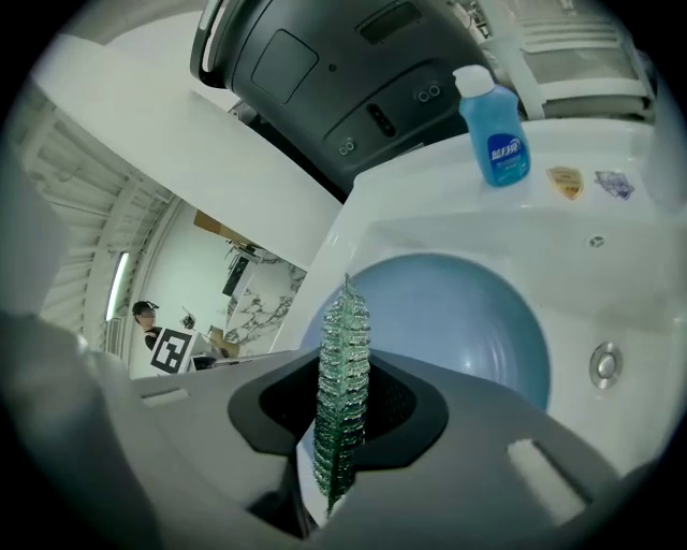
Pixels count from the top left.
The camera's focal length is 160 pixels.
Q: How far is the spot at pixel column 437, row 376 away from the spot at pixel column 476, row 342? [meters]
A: 0.074 m
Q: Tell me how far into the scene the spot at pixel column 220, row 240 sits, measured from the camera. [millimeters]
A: 2829 mm
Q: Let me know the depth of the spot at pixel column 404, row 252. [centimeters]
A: 24.4 cm
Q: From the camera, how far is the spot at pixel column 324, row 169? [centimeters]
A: 45.9 cm
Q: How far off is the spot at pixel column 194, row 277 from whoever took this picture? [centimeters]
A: 258.9 cm
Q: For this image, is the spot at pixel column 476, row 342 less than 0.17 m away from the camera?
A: yep
